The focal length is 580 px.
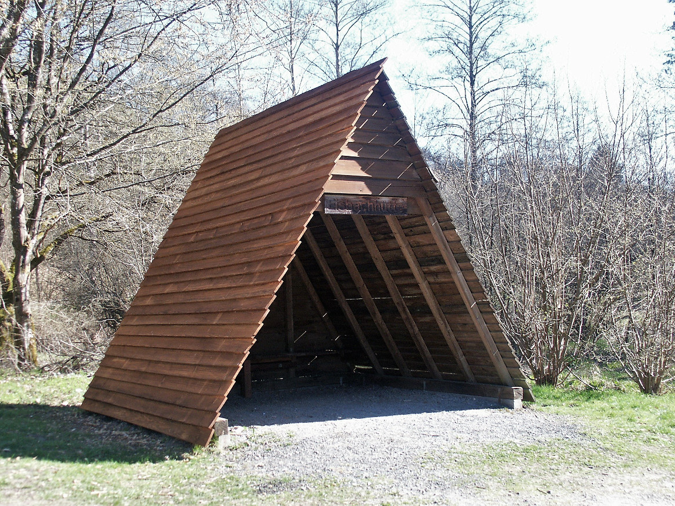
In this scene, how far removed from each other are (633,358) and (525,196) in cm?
267

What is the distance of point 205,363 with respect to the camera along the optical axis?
5.25 metres

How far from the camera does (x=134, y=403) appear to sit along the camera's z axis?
19.4 feet

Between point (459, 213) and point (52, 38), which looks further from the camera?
point (459, 213)

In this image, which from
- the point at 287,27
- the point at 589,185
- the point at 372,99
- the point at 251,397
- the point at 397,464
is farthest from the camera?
the point at 589,185

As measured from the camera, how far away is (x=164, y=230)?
10.8 m

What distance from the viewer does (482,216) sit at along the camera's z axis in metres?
11.2

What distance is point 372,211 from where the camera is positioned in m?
6.15

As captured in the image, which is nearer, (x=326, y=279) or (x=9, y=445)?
(x=9, y=445)

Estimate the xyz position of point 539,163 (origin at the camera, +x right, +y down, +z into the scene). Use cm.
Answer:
(306, -135, 881)

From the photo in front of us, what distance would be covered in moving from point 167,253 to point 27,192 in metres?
4.83

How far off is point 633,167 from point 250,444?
6.65 meters

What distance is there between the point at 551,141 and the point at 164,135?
22.4 ft

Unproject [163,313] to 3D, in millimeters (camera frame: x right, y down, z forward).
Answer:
(-1919, 665, 6441)

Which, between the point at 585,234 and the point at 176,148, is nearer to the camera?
the point at 585,234

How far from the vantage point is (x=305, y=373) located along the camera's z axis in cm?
944

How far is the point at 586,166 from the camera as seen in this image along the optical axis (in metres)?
10.1

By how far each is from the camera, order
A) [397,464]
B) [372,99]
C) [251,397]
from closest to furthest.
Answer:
[397,464] < [372,99] < [251,397]

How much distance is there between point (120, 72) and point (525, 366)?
8108 mm

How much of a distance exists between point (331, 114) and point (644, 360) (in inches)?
213

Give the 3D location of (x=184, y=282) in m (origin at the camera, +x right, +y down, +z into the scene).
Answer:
(-1.68, 0.32, 6.42)

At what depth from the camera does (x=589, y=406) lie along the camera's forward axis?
7045 mm

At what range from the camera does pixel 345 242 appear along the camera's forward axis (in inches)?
309
